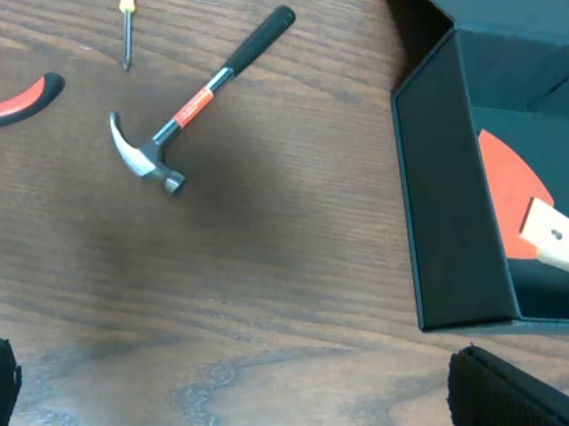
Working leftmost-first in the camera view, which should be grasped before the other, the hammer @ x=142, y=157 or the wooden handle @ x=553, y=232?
the hammer
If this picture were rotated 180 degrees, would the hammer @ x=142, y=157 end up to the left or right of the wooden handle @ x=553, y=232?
right
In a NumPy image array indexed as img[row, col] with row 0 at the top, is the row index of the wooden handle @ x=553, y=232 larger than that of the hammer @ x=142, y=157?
yes
